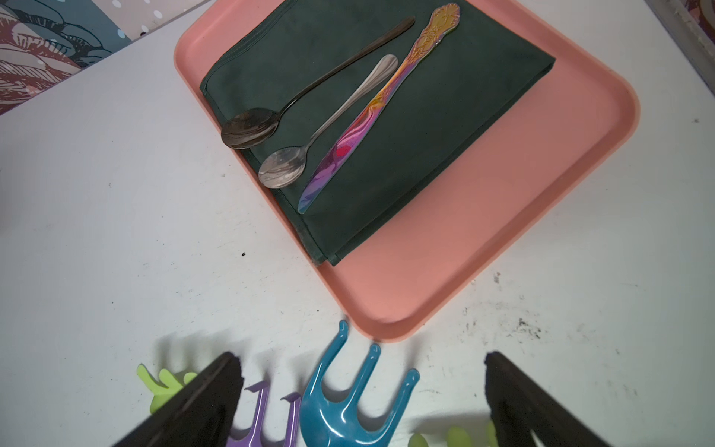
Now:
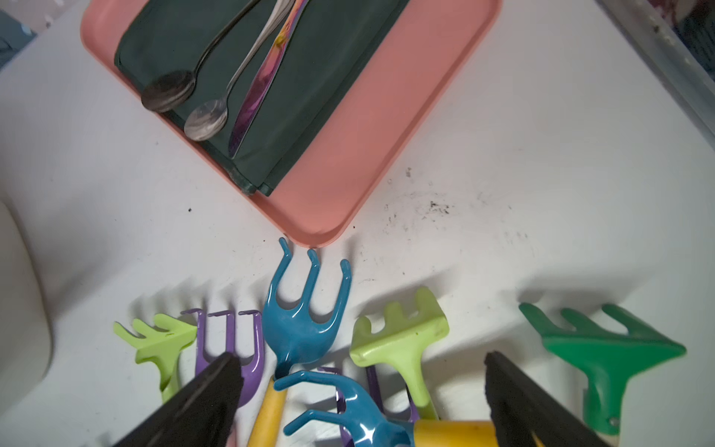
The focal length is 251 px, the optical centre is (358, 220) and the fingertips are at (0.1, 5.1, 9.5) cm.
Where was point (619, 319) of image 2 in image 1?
out of view
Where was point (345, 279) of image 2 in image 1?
[405, 385]
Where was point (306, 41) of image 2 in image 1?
[404, 112]
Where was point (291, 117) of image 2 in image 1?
[378, 190]
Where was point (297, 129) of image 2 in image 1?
[384, 206]
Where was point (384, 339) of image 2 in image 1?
out of view
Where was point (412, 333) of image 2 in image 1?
out of view
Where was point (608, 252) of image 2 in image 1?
out of view
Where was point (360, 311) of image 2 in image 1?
[416, 426]
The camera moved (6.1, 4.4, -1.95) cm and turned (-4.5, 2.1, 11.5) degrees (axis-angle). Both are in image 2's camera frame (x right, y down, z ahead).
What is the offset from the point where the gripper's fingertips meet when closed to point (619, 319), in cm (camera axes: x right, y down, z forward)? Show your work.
Match in image 1: out of view, so can't triangulate
Estimated depth ≈ 17.1 cm
Right of the camera ≈ 17.8 cm
Down from the camera ≈ 6.3 cm
Offset = (right, down, depth) - fingertips = (17.8, 6.3, 17.1) - (0.1, 5.1, 9.5) = (17.7, 1.2, 7.6) cm
Between the fingers? no
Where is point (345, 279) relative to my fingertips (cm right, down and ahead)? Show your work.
Match in image 1: (405, 385)
Lens distortion: small
With the camera's turn undone = (405, 385) rotated by (4.5, -2.1, -11.5) degrees = (422, 346)
Shift in x = 422 - 345 = 77 px
Pixels from centre = 422 - 358 = 64 px
Depth = (focal length × move right - pixels from centre × move ahead) / shift = (251 × 6.1 - 64 × (-1.95)) / 77 = (1531.1 - (-124.8)) / 77 = 1655.9 / 77 = 21.5 cm
Right of the camera ≈ -1.2 cm
Down from the camera ≈ 4.7 cm
Offset = (right, down, depth) - fingertips = (-1.2, 4.7, 21.5) - (0.1, 5.1, 9.5) = (-1.3, -0.4, 12.0) cm
Between the fingers? no
